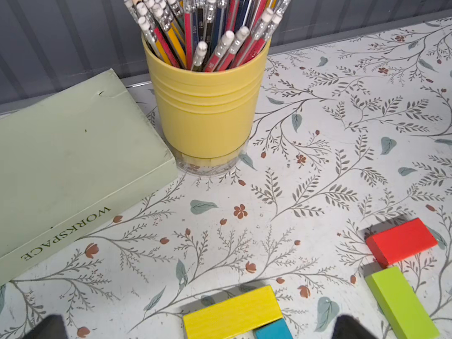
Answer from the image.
Looking at this photo, what's the depth of the yellow block at x=229, y=318?
Answer:
About 26.0cm from the camera.
Actual length of the red block at x=402, y=241, please.
Answer:
Maybe 6.4cm.
Estimate how far from the lens the red block at x=402, y=241 is.
Answer:
The depth is 29.0cm.
How long is the yellow block at x=229, y=318 in reality?
Answer:
About 8.9cm.
What depth would a depth sensor at the camera report for the pale green book at x=9, y=191?
Answer:
About 30.5cm from the camera.
